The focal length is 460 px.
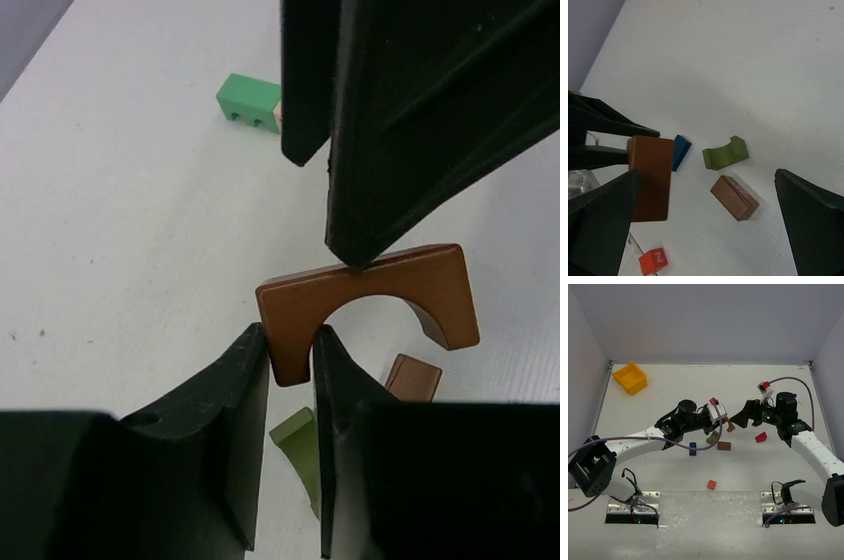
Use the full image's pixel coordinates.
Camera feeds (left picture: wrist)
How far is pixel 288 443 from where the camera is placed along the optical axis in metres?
0.291

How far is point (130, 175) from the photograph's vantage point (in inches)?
17.30

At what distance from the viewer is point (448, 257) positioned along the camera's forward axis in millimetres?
134

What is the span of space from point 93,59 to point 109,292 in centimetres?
29.6

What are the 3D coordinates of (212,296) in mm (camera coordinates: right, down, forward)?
(-53, 14, 370)

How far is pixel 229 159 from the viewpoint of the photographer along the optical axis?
1.396 ft

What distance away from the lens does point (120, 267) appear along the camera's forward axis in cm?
39.9

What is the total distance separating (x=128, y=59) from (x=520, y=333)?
0.479 m

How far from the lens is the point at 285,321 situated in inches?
5.30

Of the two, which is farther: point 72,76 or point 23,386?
point 72,76

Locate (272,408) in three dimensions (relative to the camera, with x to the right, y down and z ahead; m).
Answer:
(-0.005, 0.092, 0.323)

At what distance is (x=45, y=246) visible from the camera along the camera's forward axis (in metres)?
0.426

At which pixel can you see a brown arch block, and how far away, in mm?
(399,292), 135 mm

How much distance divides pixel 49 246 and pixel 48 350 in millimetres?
100

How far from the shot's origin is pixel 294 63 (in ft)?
0.514

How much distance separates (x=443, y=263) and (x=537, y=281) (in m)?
0.227

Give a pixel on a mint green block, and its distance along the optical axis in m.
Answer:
(249, 100), 0.403 m

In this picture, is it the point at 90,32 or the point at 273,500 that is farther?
the point at 90,32

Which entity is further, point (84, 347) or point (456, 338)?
point (84, 347)
